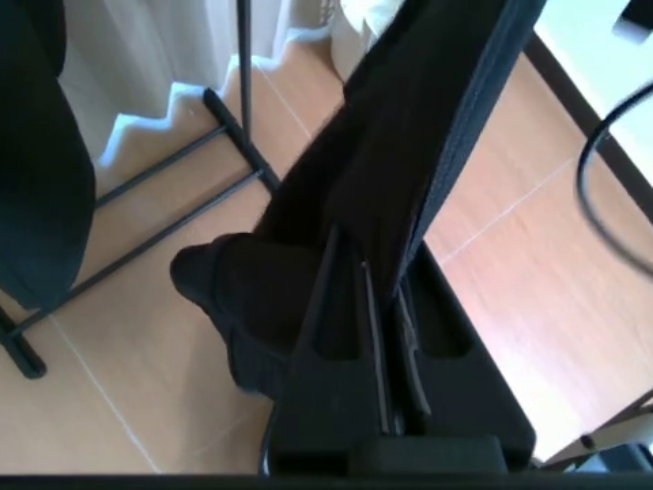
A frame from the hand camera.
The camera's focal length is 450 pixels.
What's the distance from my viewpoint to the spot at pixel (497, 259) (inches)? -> I'd say 53.4 inches.
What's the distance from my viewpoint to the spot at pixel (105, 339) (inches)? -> I'd say 45.2 inches.
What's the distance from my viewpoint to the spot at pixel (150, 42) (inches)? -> I'd say 40.0 inches.
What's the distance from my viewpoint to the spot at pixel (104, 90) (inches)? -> I'd say 42.9 inches.
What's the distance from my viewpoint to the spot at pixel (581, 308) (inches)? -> I'd say 53.9 inches.
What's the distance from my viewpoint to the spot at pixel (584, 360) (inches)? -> I'd say 52.4 inches.
